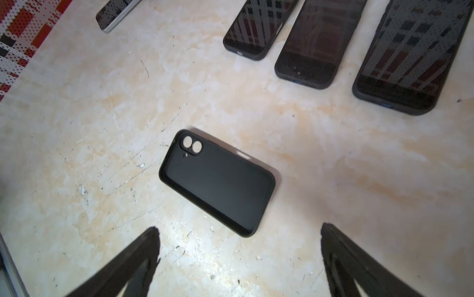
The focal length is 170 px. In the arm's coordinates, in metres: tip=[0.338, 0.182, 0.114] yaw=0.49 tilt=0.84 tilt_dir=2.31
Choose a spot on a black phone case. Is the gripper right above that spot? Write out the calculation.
Black phone case: pixel (219, 181)
Going straight down, the gripper lands at: (262, 223)
Offset right in the picture ≈ -0.051 m
Offset up in the picture ≈ 0.045 m
Picture right, in the arm's axes = (cos(yaw), sin(yaw)) = (cos(0.49), sin(0.49)) = (0.882, 0.471)
Picture up, in the arm's axes = (-sin(yaw), cos(yaw)) = (-0.471, 0.882)
Move = offset right × picture right + offset up × picture up = -0.051 × (0.882, 0.471) + 0.045 × (-0.471, 0.882) = (-0.066, 0.016) m
Target = tip + move = (0.338, 0.182) + (-0.066, 0.016) = (0.272, 0.198) m
Distance to move = √((-0.066)² + 0.016²) = 0.068 m
Lined up (within 0.02 m)? 0.068 ≥ 0.02, so no
